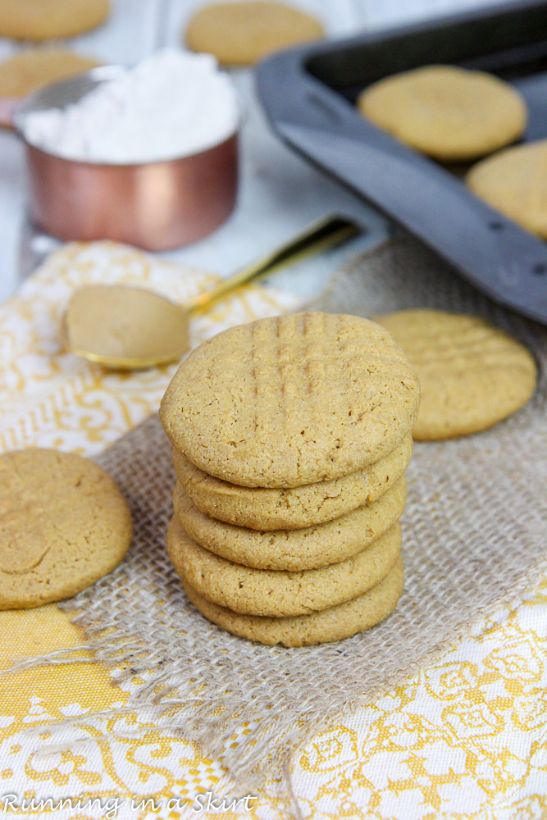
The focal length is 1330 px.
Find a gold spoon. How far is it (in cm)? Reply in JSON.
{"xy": [164, 321], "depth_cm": 44.1}
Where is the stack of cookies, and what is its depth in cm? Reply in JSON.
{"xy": [290, 475], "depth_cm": 32.2}
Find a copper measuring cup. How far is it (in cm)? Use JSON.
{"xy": [124, 187], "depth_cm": 46.9}
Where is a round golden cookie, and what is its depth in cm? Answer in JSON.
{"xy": [290, 401], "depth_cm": 33.2}
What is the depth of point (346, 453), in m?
0.323
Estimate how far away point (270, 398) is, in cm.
33.4
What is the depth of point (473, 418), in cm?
40.7
